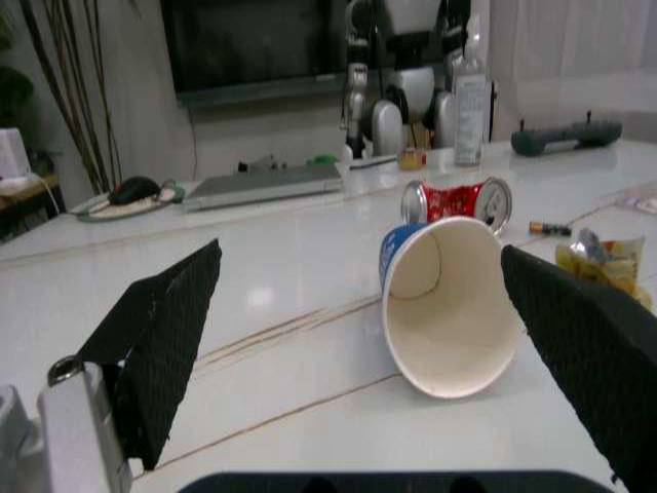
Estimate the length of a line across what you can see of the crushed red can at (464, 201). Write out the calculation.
Real size ≈ 13.2 cm
Opposite edges: (403, 195), (511, 207)
Size in the image = √((511 - 403)² + (207 - 195)²) = 109 px
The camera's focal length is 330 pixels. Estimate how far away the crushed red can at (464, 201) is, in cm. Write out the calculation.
Depth = focal length × real size / size in the image = 330 × 13.2 / 109 = 40.0 cm
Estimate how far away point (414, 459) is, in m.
0.191
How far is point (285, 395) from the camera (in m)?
0.241
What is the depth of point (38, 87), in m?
2.186
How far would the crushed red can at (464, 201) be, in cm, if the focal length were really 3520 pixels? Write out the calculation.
Depth = focal length × real size / size in the image = 3520 × 13.2 / 109 = 426.3 cm
